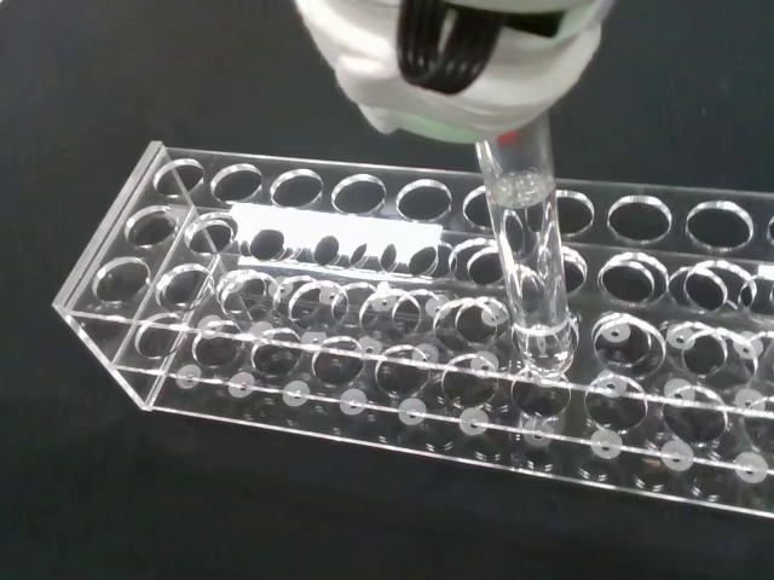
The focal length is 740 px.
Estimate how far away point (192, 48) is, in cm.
43.8
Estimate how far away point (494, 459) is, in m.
0.268
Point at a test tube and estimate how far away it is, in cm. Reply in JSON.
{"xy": [531, 260], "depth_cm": 19.9}
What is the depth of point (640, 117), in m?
0.358
